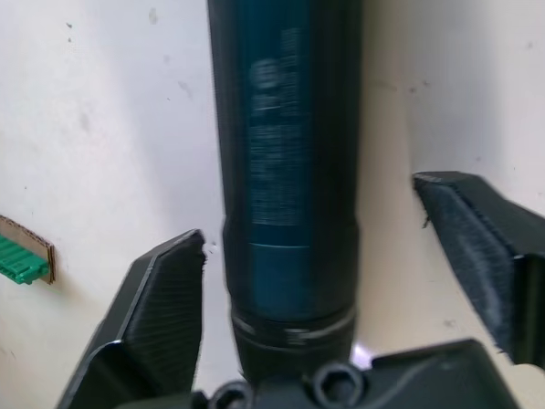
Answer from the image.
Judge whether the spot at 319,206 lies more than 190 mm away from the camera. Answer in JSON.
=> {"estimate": false}
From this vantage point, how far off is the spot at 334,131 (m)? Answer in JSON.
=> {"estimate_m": 0.079}
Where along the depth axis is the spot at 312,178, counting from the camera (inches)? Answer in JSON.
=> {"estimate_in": 3.2}
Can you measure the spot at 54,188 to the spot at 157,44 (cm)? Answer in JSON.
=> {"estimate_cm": 10.4}
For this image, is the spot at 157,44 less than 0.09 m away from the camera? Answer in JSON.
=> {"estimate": false}
